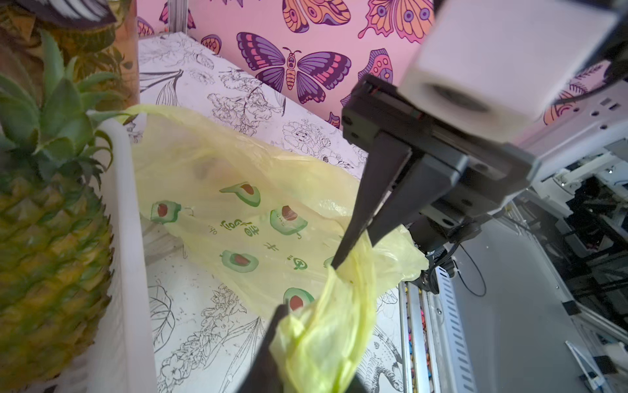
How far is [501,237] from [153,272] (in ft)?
2.86

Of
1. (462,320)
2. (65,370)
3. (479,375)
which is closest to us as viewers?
(65,370)

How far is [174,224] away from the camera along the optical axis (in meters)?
0.27

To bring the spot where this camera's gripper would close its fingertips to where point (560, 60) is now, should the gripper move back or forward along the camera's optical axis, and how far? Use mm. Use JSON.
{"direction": "back", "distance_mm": 52}

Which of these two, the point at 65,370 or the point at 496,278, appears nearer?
the point at 65,370

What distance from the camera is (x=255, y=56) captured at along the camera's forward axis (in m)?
0.64

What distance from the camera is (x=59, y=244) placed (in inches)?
5.74

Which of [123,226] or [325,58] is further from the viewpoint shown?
[325,58]

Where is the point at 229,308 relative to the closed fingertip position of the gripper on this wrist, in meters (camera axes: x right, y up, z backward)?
(-0.088, -0.078, -0.166)

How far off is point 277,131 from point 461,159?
1.455 ft

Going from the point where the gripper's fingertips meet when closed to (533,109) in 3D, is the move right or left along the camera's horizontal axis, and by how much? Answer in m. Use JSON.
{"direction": "right", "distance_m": 0.052}

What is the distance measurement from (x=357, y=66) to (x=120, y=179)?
1.903ft

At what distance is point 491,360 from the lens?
0.37 m

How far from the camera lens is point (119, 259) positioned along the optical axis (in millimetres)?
161

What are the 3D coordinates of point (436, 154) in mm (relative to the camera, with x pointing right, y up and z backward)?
(70, 19, -116)

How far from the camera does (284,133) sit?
527mm

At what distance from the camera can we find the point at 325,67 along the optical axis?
0.61 m

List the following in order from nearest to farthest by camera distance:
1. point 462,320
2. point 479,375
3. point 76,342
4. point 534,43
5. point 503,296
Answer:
point 534,43, point 76,342, point 479,375, point 462,320, point 503,296

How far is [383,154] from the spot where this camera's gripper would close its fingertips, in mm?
87

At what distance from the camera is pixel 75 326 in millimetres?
148

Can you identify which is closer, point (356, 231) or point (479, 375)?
point (356, 231)

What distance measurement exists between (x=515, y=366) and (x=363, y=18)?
0.72 meters

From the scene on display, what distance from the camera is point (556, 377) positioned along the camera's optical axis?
409mm

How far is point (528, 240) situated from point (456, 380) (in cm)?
65.8

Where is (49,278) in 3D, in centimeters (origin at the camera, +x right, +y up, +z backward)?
(-16.1, -5.1, -13.9)

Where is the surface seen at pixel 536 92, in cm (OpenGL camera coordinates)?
(5.1, 2.0, -4.8)

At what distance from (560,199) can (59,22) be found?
163.9 centimetres
